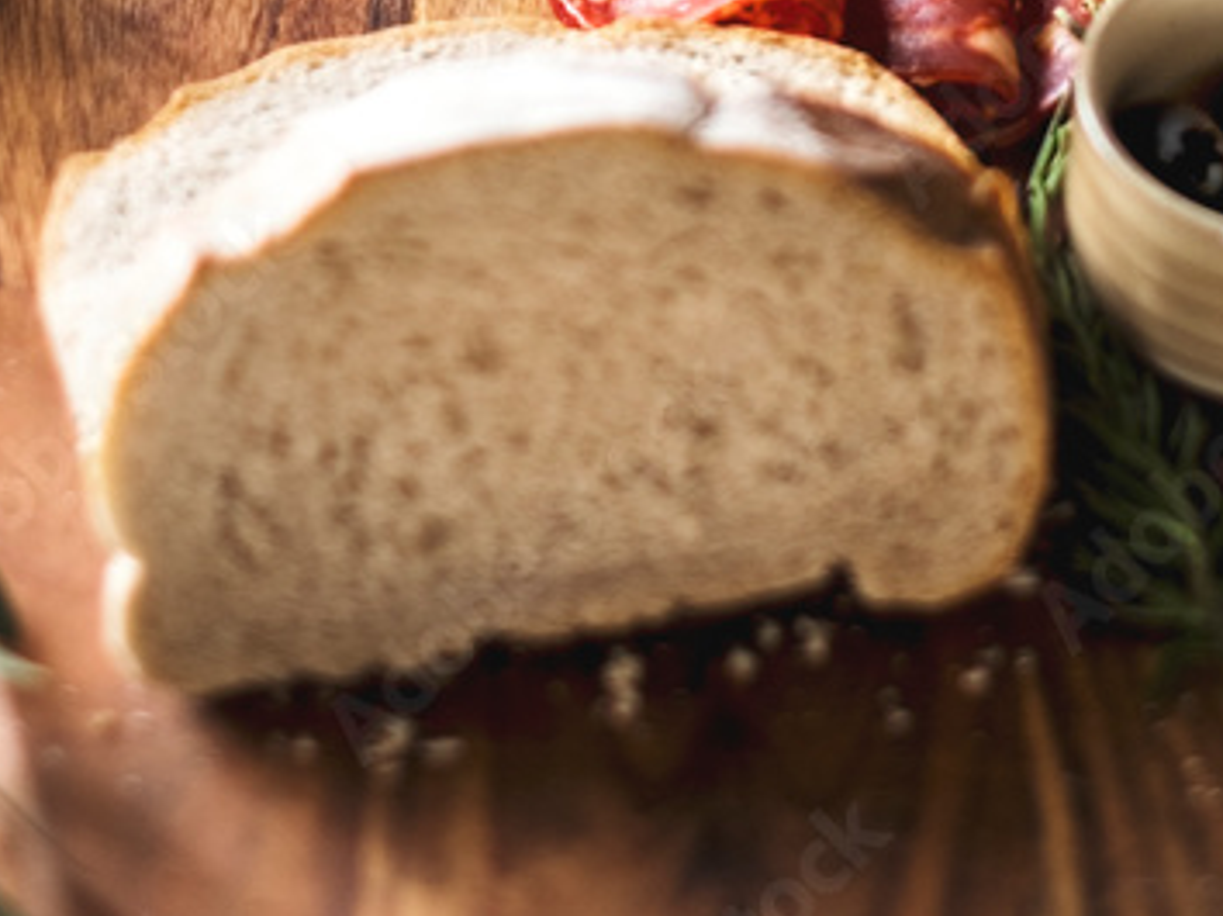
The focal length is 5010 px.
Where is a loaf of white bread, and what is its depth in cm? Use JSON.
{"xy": [540, 343], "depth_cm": 64.3}
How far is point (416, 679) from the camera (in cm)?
65.6
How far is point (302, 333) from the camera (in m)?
0.637
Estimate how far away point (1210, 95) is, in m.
0.688
